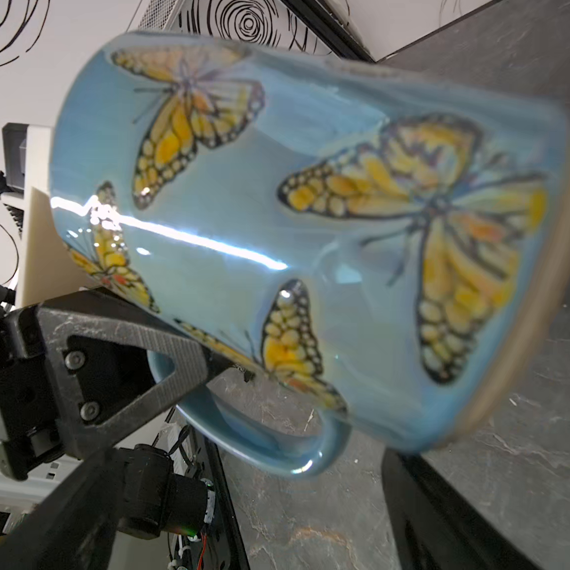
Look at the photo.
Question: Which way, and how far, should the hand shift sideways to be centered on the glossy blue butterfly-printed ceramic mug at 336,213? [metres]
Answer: My estimate is 0.015 m to the right.

